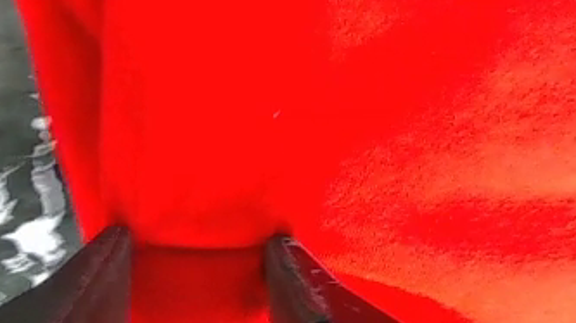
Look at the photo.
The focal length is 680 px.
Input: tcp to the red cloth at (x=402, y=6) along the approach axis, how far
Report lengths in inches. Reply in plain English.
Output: Ignoring sideways offset, the red cloth at (x=402, y=6) is ahead of the fingertips along the tool axis by 0.8 in.
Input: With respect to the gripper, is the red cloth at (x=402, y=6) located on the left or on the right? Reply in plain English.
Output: To center on the red cloth at (x=402, y=6), the arm must translate right.
